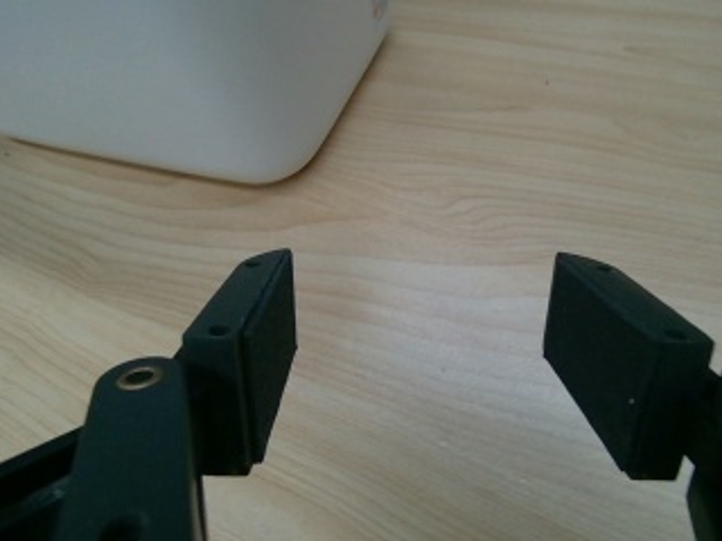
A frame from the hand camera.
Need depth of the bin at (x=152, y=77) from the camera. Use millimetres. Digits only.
203
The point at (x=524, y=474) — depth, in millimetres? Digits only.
166
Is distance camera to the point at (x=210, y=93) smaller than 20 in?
Yes
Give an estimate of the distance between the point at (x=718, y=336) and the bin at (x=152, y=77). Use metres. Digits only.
0.245
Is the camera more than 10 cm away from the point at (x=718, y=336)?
Yes
